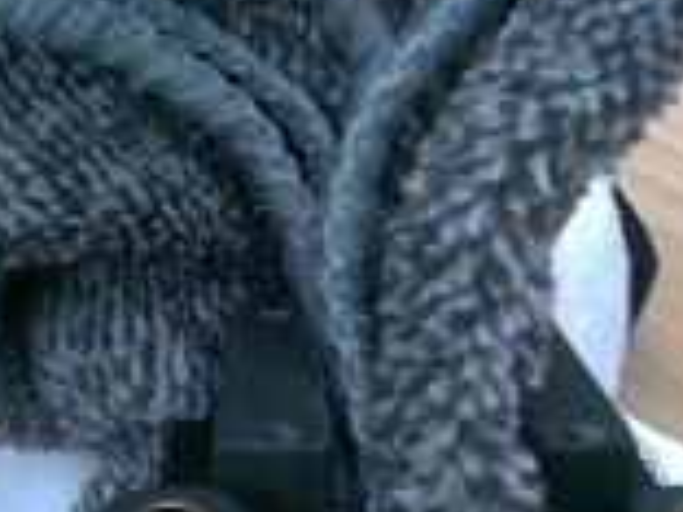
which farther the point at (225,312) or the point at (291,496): point at (225,312)
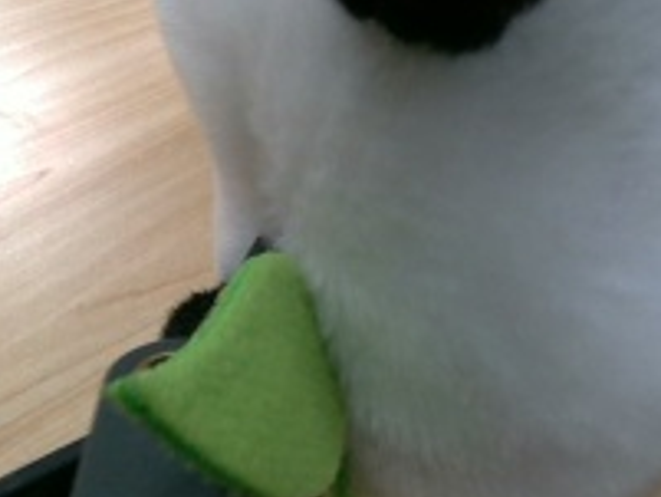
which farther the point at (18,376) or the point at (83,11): point at (83,11)
